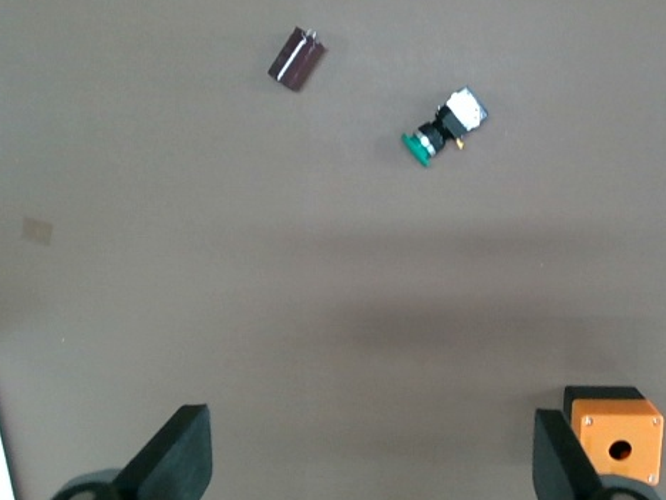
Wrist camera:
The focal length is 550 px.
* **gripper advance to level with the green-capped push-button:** 37 cm.
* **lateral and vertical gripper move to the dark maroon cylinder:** Left: 9 cm and up: 17 cm.
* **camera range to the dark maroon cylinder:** 50 cm.
